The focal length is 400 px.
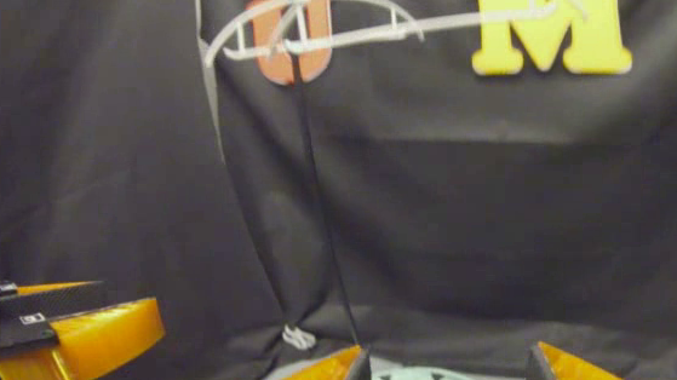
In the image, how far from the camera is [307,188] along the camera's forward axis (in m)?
1.146

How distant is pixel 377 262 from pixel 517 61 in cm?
74.4

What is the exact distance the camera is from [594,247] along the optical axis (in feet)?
2.633

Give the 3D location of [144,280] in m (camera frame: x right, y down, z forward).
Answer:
(-0.695, 0.330, 1.197)

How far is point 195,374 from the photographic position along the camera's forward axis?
124.3cm

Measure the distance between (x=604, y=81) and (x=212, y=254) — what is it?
3.957ft

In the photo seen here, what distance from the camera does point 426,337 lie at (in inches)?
46.34

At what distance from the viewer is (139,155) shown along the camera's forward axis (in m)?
1.093

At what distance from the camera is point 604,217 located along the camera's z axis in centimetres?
75.3

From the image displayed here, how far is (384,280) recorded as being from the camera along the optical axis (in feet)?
3.832

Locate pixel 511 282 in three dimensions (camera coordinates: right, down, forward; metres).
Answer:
(0.471, 0.296, 0.969)

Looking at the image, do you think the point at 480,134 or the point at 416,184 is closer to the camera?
the point at 480,134

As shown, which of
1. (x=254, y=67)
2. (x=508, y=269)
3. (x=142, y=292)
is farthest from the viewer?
(x=142, y=292)

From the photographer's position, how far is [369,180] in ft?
3.333

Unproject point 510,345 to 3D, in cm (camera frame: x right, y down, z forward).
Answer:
(51.4, 56.4, 104.2)

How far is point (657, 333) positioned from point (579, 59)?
3.137 ft

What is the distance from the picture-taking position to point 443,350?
1.140 metres

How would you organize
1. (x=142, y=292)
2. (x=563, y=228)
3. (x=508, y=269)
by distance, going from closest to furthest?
(x=563, y=228) < (x=508, y=269) < (x=142, y=292)

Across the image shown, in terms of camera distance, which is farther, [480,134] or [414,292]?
[414,292]

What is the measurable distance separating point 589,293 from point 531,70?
2.348ft

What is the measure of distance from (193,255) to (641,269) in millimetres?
1330

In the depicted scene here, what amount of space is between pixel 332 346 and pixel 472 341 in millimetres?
511

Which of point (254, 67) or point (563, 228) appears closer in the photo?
point (563, 228)
